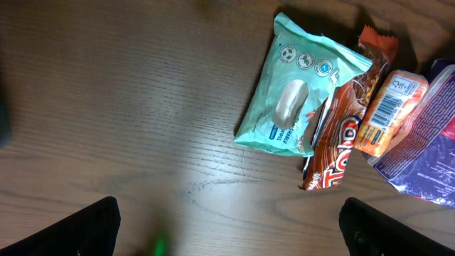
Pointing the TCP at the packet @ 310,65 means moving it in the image up.
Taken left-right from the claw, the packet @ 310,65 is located 6.4 centimetres right.
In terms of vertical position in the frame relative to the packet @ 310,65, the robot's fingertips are further down.
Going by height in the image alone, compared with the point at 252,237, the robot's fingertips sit higher.
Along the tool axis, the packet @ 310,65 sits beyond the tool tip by 11.1 centimetres.
